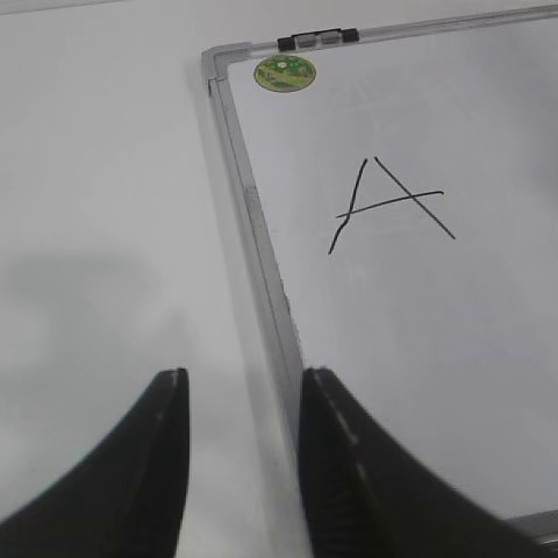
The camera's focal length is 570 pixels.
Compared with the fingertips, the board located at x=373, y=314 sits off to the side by 8.4cm right.
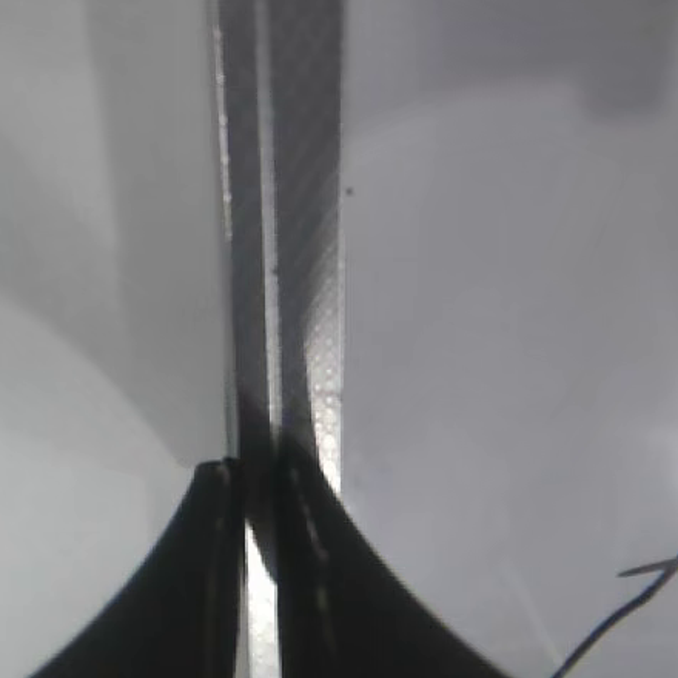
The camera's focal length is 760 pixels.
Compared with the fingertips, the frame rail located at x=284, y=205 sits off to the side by 0.3cm right.
